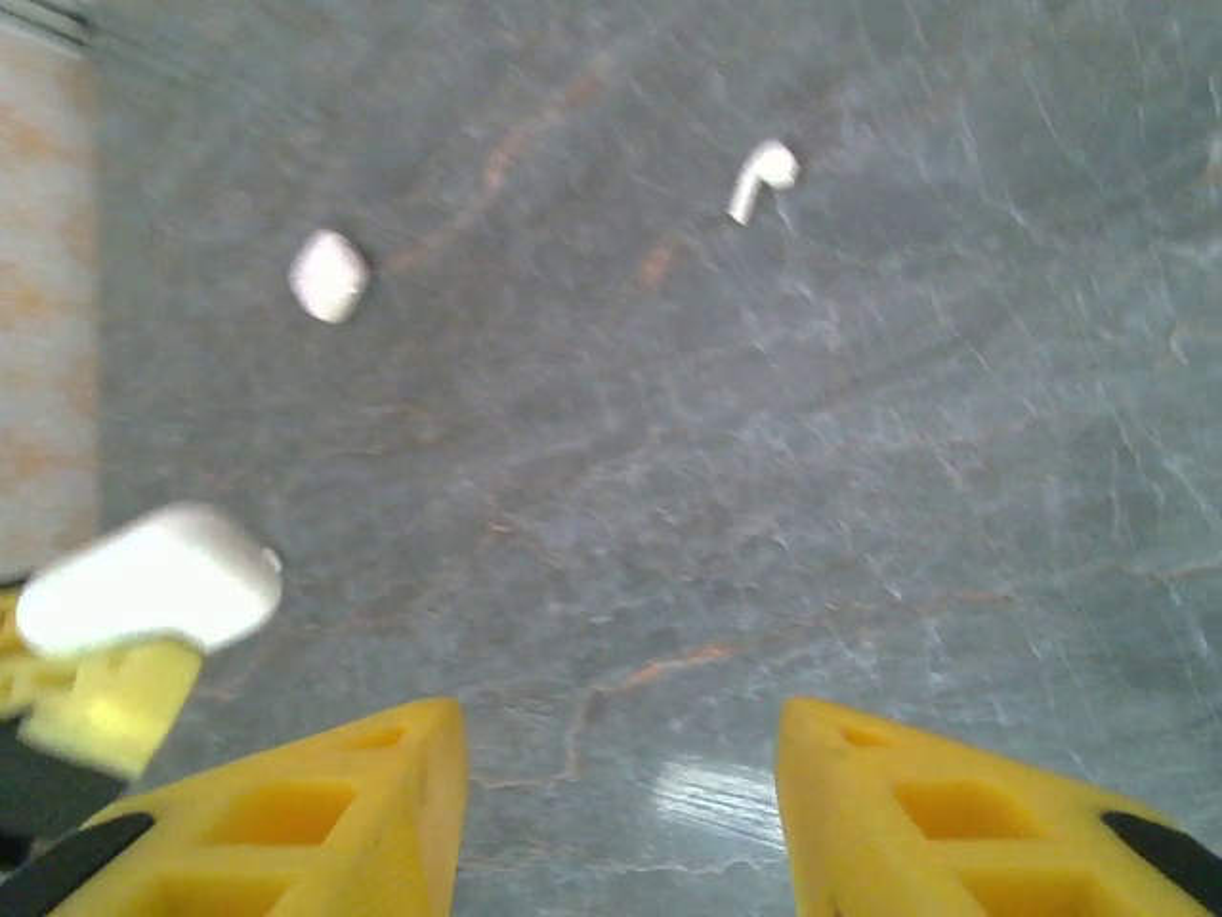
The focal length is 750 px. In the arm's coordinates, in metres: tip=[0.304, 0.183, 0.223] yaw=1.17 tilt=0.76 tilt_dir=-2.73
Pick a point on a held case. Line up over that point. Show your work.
Held case: pixel (153, 574)
Spot straight below the gripper: (949, 570)
Error right in the image ≈ -0.155 m
Error up in the image ≈ 0.008 m
Image right, in the arm's axes = (cos(yaw), sin(yaw)) = (cos(1.17), sin(1.17)) = (0.390, 0.921)
Image up, in the arm's axes = (-sin(yaw), cos(yaw)) = (-0.921, 0.390)
Move = error right · image right + error up · image up = -0.155 · (0.390, 0.921) + 0.008 · (-0.921, 0.390) = (-0.068, -0.140) m
Goal = tip + move = (0.304, 0.183) + (-0.068, -0.140) = (0.236, 0.043) m
Length of the move = √((-0.068)² + (-0.140)²) = 0.156 m
Lined up to begin with (within 0.02 m)? 0.156 ≥ 0.02, so no
